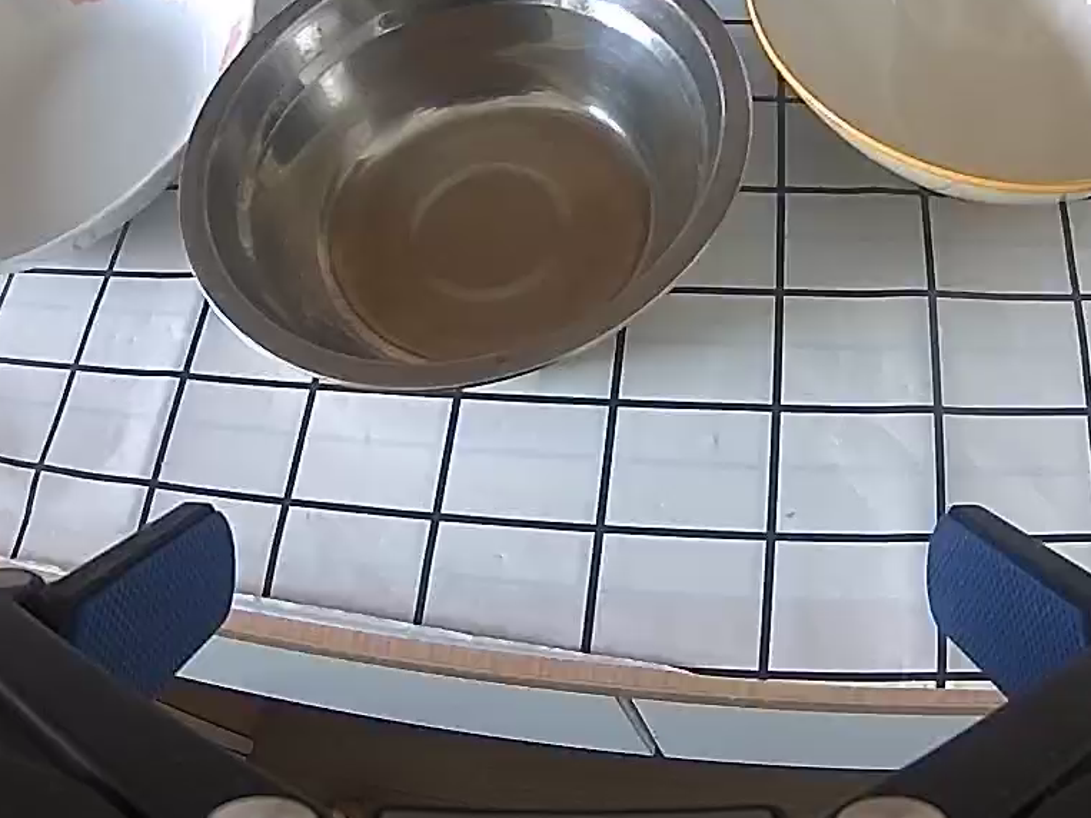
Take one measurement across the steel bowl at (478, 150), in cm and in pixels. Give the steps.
Physical size ≈ 16.9 cm
Opposite edges: (189, 251), (743, 66)
Size in the image = √((743 − 189)² + (251 − 66)²) = 584 px
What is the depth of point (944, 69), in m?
0.340
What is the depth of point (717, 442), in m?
0.306
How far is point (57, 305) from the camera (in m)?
0.367
